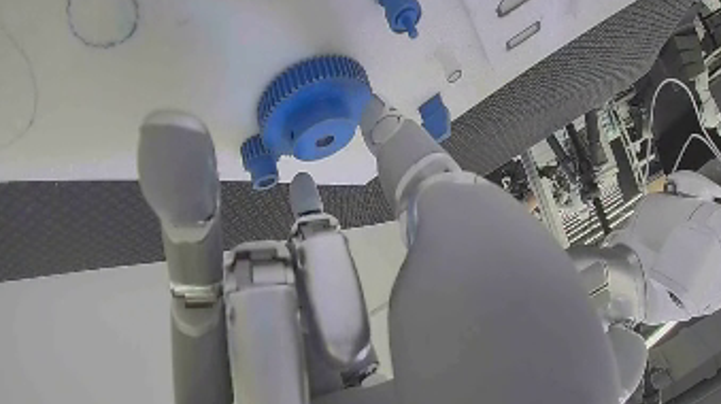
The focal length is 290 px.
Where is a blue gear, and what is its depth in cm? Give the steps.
Location: (313, 109)
Edges: (262, 134), (369, 81)
Span in the image = √((369 − 262)² + (134 − 81)²) = 119 px
True span ≈ 5.7 cm
Distance = focal length × true span / span in the image = 290 × 5.7 / 119 = 13.9 cm
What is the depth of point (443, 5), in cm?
12.2
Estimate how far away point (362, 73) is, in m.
0.139
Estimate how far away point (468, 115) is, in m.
0.270
